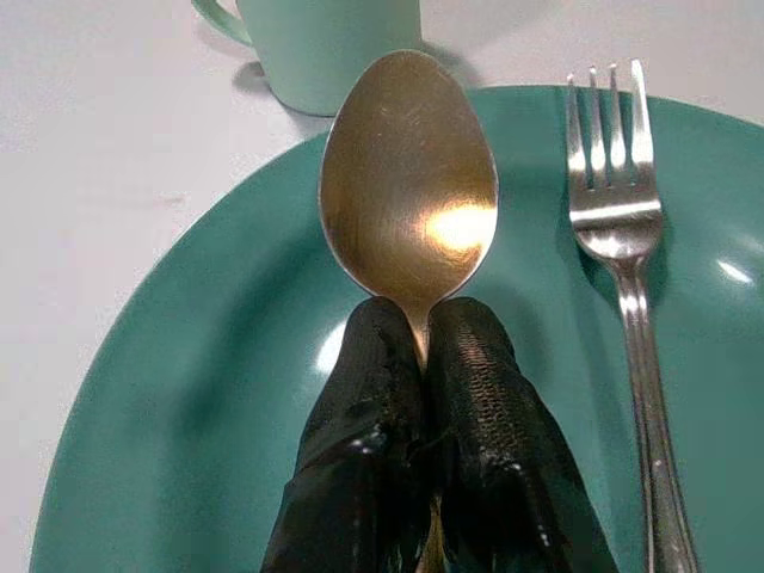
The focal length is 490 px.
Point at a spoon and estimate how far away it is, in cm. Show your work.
Location: (410, 182)
Edge pixels: (324, 154), (489, 246)
Size in pixels = sqrt((489 - 324)^2 + (246 - 154)^2) = 189 px
Real size ≈ 4.3 cm
Distance = focal length * real size / size in pixels = 490 * 4.3 / 189 = 11.1 cm
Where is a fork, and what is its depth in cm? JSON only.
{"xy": [616, 217], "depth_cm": 12.8}
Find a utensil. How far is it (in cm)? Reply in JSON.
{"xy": [314, 47], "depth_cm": 17.2}
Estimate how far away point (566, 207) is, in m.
0.142
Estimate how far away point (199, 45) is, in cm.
24.9
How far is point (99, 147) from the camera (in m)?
0.220
